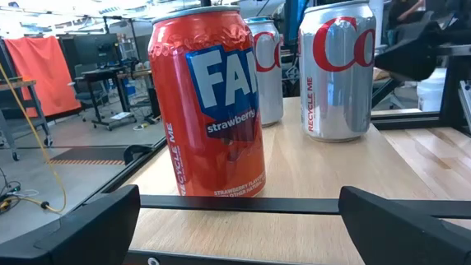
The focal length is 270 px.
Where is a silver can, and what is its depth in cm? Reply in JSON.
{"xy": [338, 27], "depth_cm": 24.5}
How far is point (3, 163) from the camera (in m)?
3.766
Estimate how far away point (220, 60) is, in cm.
16.9
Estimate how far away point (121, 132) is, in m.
4.269
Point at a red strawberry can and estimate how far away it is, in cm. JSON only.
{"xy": [200, 46], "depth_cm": 16.5}
